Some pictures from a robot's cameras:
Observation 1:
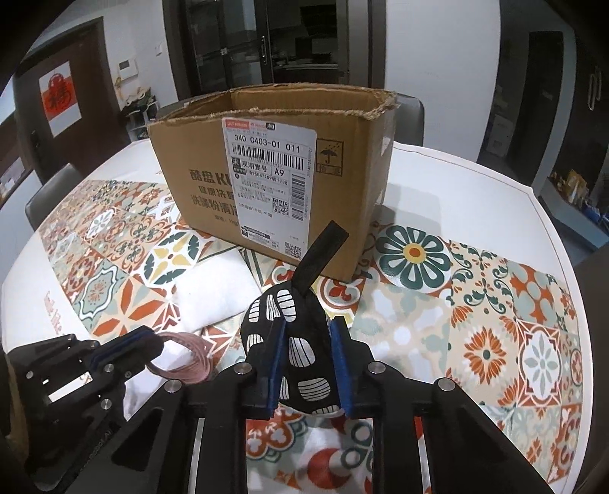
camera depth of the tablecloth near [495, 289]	20 cm
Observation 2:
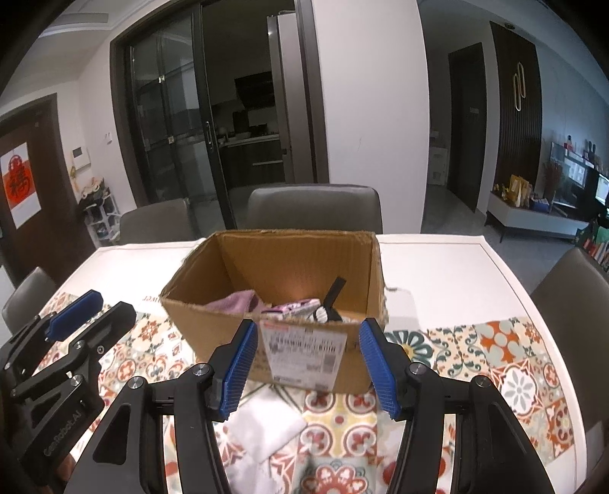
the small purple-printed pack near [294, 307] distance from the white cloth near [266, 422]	16 cm
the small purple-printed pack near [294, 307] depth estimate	32 cm
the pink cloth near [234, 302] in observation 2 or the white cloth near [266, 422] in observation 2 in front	the white cloth
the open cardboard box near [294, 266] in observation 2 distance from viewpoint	33 cm
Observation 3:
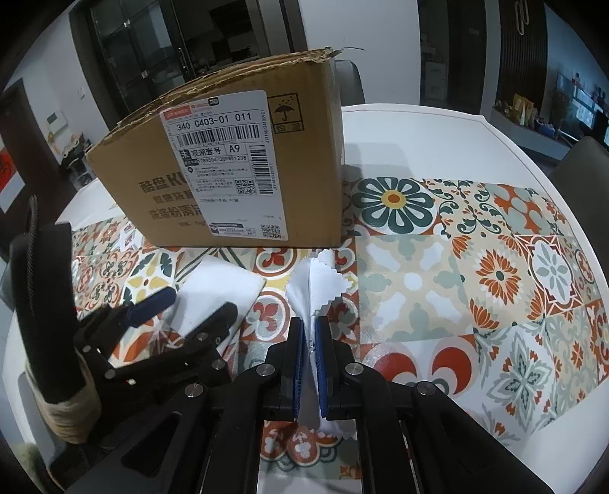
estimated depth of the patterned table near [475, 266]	17 cm
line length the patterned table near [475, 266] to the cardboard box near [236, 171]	21 cm
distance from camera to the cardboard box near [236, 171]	14 cm
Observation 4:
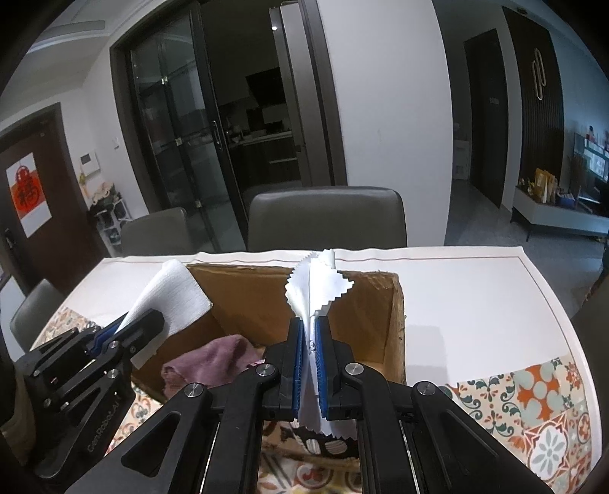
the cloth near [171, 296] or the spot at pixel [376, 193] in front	the cloth near [171, 296]
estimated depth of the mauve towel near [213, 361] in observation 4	23 cm
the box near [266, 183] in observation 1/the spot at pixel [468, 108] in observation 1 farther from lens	the spot at pixel [468, 108] in observation 1
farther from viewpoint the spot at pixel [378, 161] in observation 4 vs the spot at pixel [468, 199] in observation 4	the spot at pixel [468, 199] in observation 4
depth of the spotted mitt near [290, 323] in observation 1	11 cm
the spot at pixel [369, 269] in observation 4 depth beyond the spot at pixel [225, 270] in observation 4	19 cm
